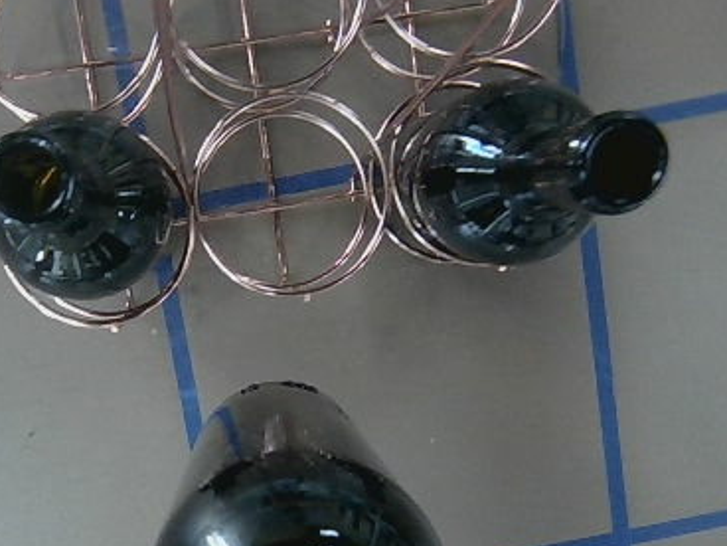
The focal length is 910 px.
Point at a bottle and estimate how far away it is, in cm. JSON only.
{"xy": [76, 188], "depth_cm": 25.8}
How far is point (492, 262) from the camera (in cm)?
35.8
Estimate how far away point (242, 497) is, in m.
0.211
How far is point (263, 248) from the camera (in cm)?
50.9
